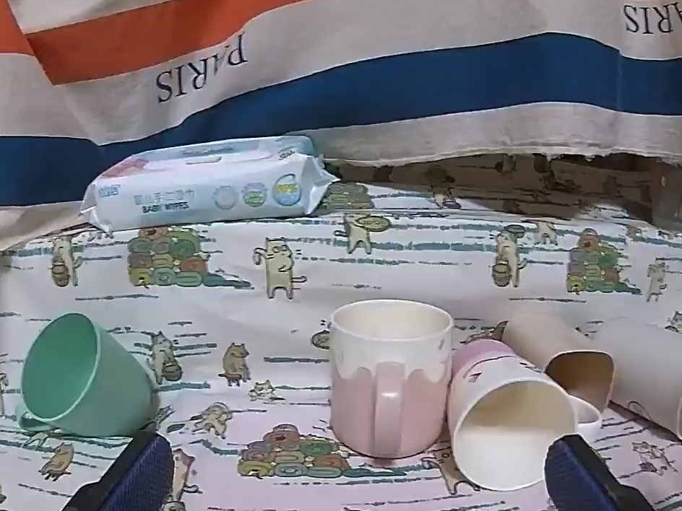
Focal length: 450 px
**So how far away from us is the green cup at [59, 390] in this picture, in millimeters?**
301 mm.

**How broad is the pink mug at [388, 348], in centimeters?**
7.6 cm.

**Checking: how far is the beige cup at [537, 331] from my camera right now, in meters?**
0.352 m.

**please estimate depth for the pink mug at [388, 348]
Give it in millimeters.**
262 mm.

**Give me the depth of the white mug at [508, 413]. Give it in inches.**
11.7 in.

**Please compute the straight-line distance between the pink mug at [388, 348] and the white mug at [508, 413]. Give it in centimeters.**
10.8 cm.

